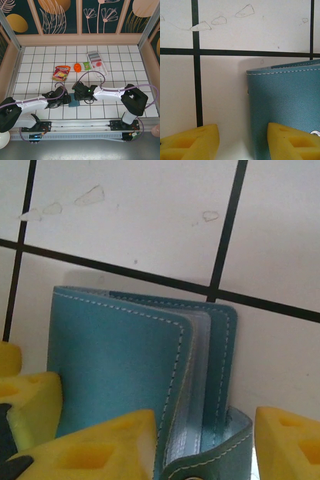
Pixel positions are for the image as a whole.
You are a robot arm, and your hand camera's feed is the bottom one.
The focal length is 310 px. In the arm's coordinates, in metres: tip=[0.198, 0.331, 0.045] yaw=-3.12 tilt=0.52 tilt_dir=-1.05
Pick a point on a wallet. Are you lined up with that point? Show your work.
Wallet: pixel (115, 371)
Going straight down, the gripper lands at: (221, 399)
Offset right in the picture: about -0.037 m
Offset up in the picture: about 0.014 m
Picture right, in the arm's axes = (cos(yaw), sin(yaw)) = (cos(-3.12), sin(-3.12)) = (-1.000, -0.022)
Picture up, in the arm's axes = (-sin(yaw), cos(yaw)) = (0.022, -1.000)
Move = offset right * picture right + offset up * picture up = -0.037 * (-1.000, -0.022) + 0.014 * (0.022, -1.000) = (0.037, -0.013) m
New position = tip + move = (0.198, 0.331) + (0.037, -0.013) = (0.235, 0.318) m
Length of the move = sqrt(0.037^2 + (-0.013)^2) = 0.039 m
Lined up (within 0.02 m)? 0.039 >= 0.02, so no
